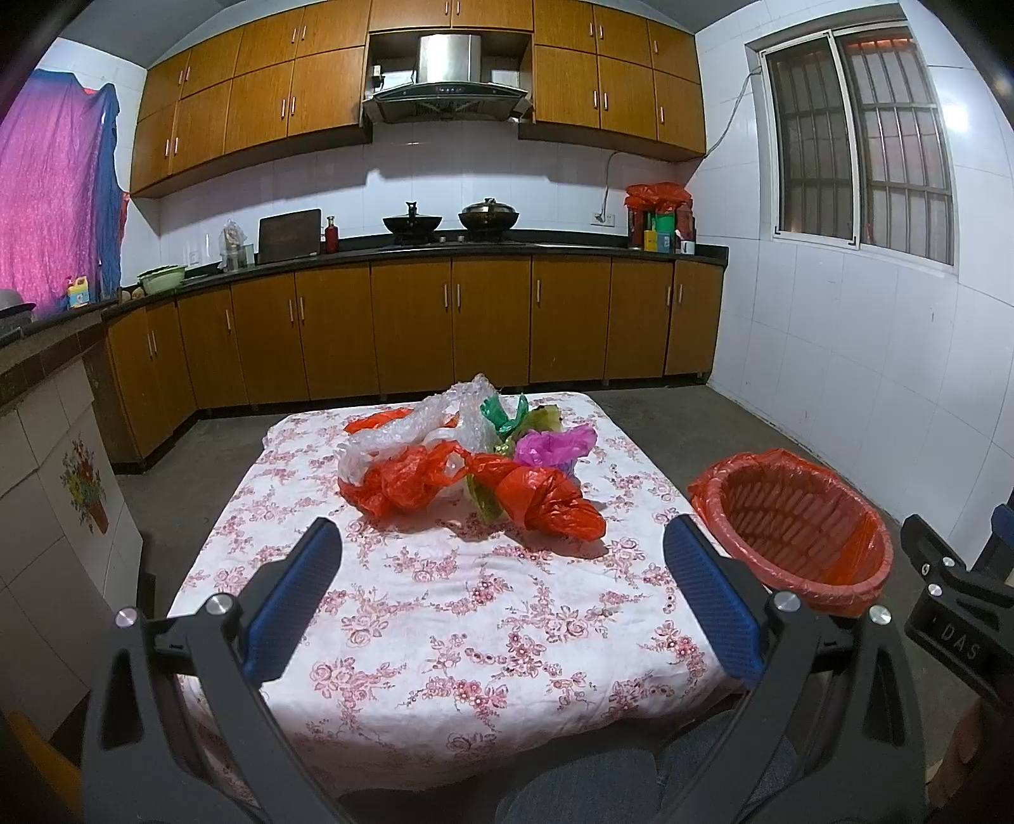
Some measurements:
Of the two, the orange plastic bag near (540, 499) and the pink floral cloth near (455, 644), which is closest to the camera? The pink floral cloth
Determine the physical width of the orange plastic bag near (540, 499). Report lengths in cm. 5.8 cm
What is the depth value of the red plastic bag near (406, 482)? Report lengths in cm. 36.5 cm
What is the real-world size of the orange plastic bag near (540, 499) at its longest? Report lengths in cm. 11.2 cm
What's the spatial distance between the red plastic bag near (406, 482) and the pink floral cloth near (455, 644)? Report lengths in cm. 16.5 cm
